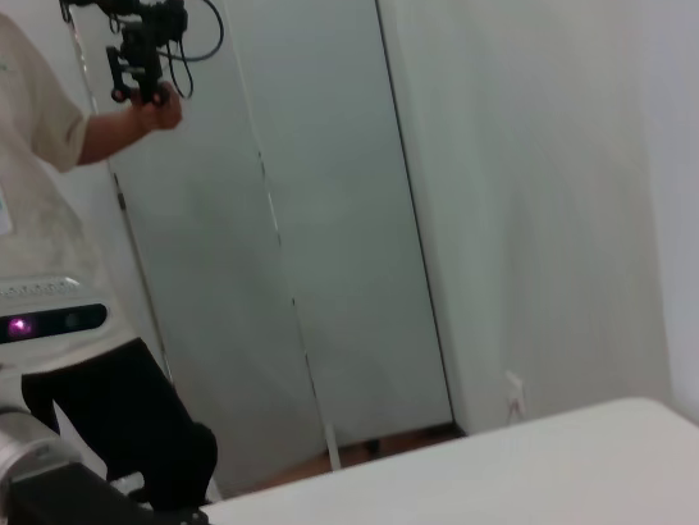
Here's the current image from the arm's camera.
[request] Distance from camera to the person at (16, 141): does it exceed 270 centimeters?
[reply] No
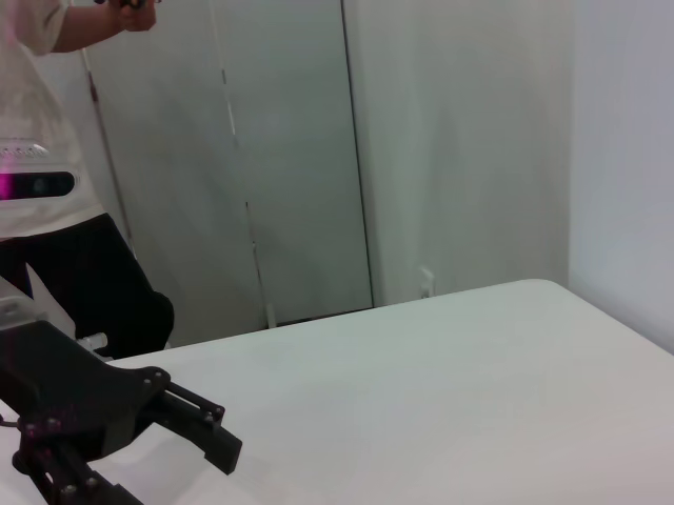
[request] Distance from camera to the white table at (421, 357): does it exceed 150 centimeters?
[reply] No
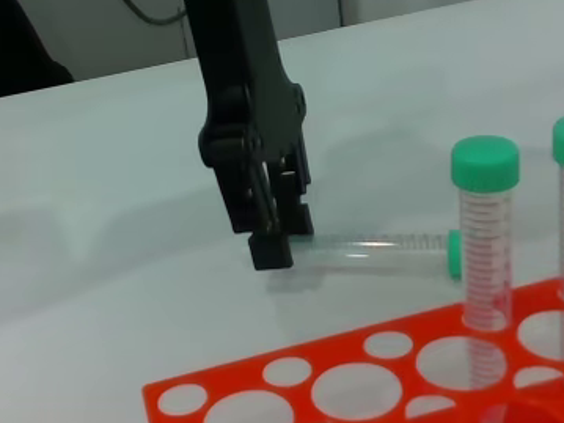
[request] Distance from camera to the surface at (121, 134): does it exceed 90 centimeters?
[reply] No
